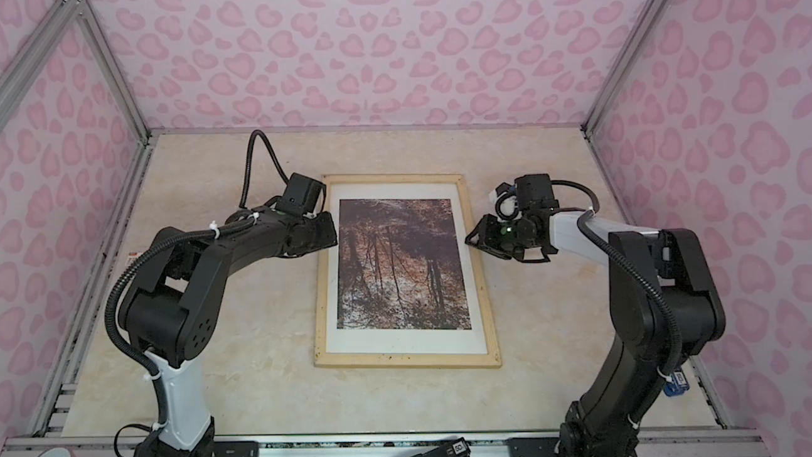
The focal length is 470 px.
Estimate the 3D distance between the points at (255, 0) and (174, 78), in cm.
29.9
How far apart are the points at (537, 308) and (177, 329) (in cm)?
70.9
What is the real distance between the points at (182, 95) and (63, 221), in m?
0.403
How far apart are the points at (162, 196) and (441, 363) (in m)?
0.718
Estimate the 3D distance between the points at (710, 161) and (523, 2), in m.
0.473
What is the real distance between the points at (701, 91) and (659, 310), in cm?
62.8
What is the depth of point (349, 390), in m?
0.828
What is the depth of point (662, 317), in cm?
48.9
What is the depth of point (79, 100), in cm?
100.3
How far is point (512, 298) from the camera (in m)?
0.939
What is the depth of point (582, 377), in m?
0.840
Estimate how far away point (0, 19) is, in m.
0.772
